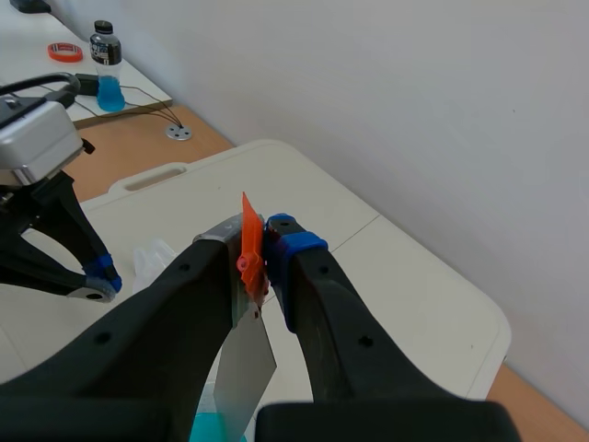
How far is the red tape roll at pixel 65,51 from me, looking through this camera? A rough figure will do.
1098 mm.

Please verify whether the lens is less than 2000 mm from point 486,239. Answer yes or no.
Yes.

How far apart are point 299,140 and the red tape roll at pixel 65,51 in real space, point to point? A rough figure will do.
830 mm.

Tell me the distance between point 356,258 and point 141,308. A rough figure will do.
494 mm.

